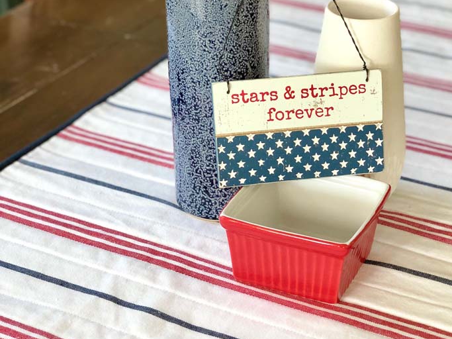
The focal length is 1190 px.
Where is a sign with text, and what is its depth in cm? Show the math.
Location: (298, 127)
Edge pixels: (216, 137), (381, 117)
Size in the image = sqrt((381 - 216)^2 + (137 - 117)^2) = 166 px
Physical size: about 13.8 cm
Depth = focal length * physical size / size in the image = 1190 * 13.8 / 166 = 98.9 cm
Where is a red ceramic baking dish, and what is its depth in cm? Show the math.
Location: (304, 234)
Edge pixels: (230, 249), (377, 217)
Size in the image = sqrt((377 - 230)^2 + (249 - 217)^2) = 150 px
Physical size: about 12.6 cm
Depth = focal length * physical size / size in the image = 1190 * 12.6 / 150 = 100.0 cm
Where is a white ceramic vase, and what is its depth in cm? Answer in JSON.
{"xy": [377, 54], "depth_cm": 99.0}
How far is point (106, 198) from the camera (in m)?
1.121
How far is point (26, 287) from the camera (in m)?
1.015
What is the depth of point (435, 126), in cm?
124.1
